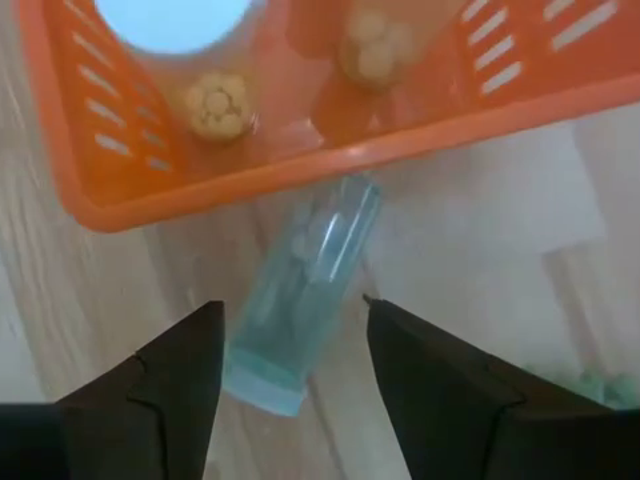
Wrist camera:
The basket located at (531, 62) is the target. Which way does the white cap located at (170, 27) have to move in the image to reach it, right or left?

right

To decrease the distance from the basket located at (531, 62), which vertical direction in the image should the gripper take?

up

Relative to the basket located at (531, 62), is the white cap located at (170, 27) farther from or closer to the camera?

closer

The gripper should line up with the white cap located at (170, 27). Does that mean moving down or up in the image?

up

